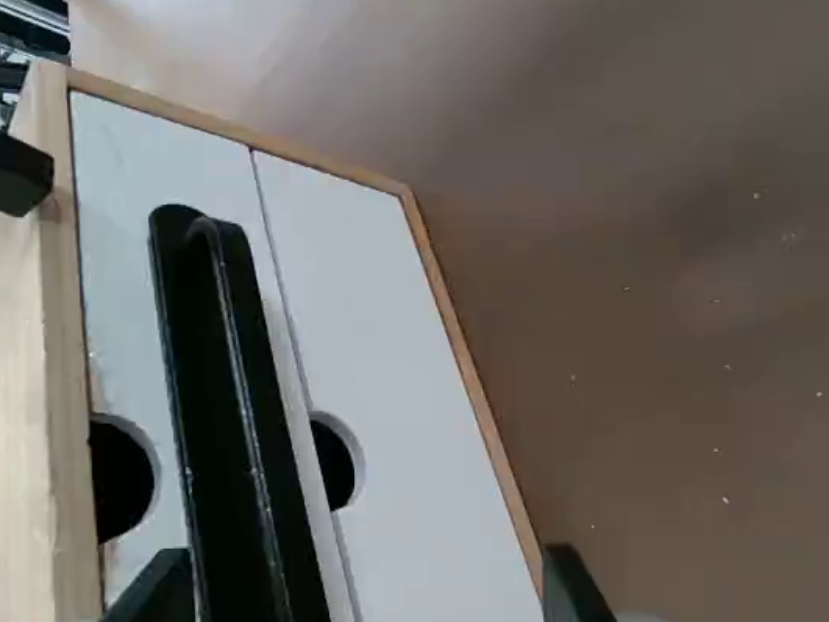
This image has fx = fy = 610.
(1) Imagine arms parked at each side of the frame. Which arm, left or right, would need to stretch more to reach the black handle?
A) left
B) right
Solution: B
(2) If the camera pans left, does the black handle leave the frame earlier or later than whatever is at the centre right now?
A) earlier
B) later
Solution: B
